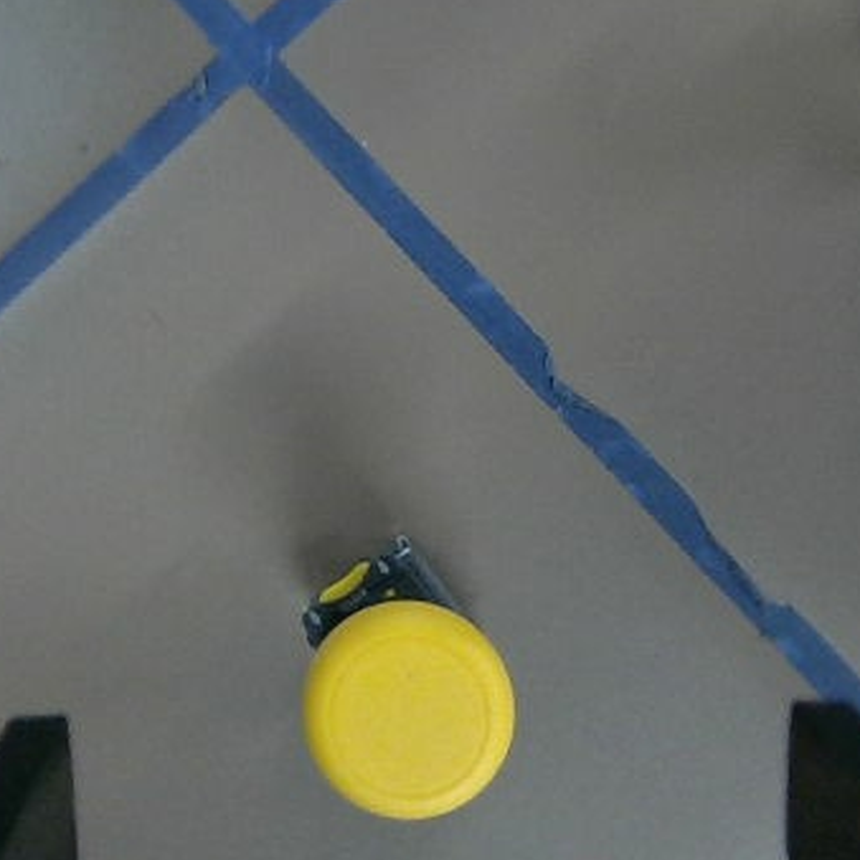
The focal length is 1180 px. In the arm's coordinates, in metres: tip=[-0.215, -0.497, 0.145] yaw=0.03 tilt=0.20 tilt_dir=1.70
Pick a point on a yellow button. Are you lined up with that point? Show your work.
Yellow button: at (407, 714)
Where the gripper would land: (404, 632)
Gap right in the picture ≈ 0.000 m
Gap up in the picture ≈ -0.016 m
Picture right, in the arm's axes = (cos(yaw), sin(yaw)) = (cos(0.03), sin(0.03)) = (1.000, 0.030)
Picture up, in the arm's axes = (-sin(yaw), cos(yaw)) = (-0.030, 1.000)
Move = gap right * picture right + gap up * picture up = 0.000 * (1.000, 0.030) + (-0.016) * (-0.030, 1.000) = (0.000, -0.016) m
Goal = tip + move = (-0.215, -0.497) + (0.000, -0.016) = (-0.215, -0.513) m
Distance to move = sqrt(0.000^2 + (-0.016)^2) = 0.016 m
Lined up (within 0.02 m)? 0.016 < 0.02, so yes
